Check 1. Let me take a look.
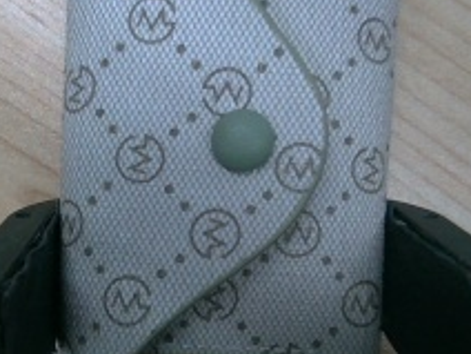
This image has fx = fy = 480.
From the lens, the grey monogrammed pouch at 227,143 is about 75 mm away.
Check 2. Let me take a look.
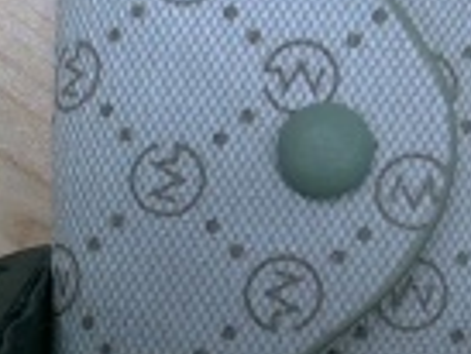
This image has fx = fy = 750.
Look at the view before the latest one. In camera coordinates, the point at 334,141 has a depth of 80 mm.
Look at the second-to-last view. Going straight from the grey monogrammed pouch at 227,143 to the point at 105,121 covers 19 mm.
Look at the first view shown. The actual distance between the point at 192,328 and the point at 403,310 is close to 35 mm.
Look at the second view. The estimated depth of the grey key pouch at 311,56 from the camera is 77 mm.
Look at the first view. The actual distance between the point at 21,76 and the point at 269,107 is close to 62 mm.
